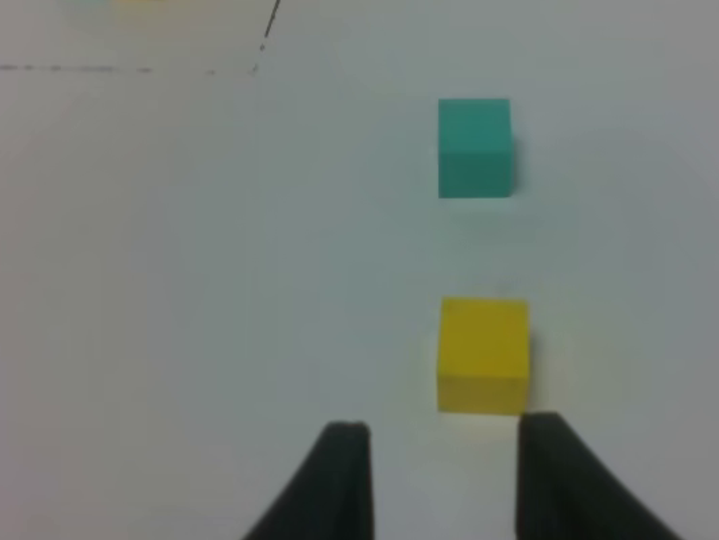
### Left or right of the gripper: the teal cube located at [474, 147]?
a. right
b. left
a

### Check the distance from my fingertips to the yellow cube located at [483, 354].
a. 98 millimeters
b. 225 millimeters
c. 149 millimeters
b

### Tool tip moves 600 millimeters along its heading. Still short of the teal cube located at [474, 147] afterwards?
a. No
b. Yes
a

